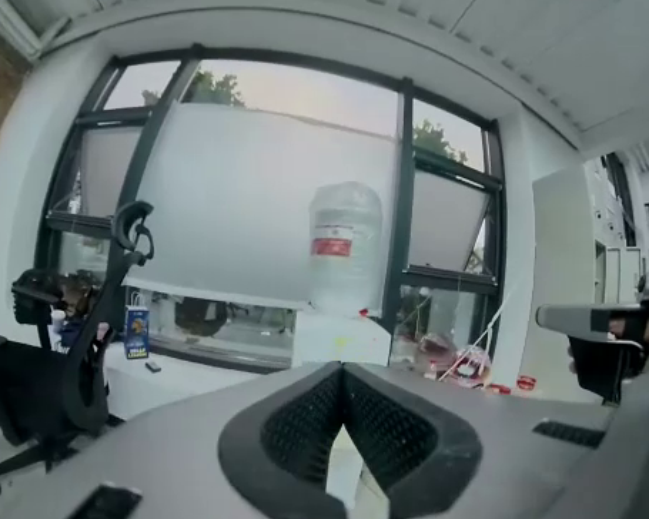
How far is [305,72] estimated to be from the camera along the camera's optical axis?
1.354m

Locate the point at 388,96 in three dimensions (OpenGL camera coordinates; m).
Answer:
(0.486, 1.298, -1.415)

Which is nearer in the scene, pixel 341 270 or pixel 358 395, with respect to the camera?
pixel 358 395

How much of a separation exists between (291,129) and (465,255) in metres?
1.558

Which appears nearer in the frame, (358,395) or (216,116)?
(358,395)

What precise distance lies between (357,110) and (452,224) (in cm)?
110.6

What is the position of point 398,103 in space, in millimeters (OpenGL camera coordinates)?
(558, 1223, -1400)

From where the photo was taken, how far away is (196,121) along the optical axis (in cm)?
123.6

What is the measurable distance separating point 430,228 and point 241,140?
4.630ft

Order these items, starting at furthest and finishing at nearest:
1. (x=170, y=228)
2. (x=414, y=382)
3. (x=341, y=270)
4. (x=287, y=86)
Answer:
(x=287, y=86)
(x=170, y=228)
(x=341, y=270)
(x=414, y=382)

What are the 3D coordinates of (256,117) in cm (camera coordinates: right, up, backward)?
(-47.7, 95.5, -128.4)

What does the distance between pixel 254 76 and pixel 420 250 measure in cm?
178.9

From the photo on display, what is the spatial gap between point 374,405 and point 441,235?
5.232 ft

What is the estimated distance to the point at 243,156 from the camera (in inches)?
49.70

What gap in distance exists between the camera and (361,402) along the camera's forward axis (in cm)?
8.7

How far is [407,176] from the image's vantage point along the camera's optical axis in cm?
129.2

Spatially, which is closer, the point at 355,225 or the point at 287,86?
the point at 355,225

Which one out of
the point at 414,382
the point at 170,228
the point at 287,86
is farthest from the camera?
the point at 287,86

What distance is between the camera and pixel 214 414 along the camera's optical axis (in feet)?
0.199

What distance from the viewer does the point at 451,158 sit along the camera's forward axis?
4.405 ft

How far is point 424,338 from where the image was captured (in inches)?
59.18

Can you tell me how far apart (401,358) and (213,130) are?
2.088m

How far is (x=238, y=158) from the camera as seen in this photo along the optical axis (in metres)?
1.259
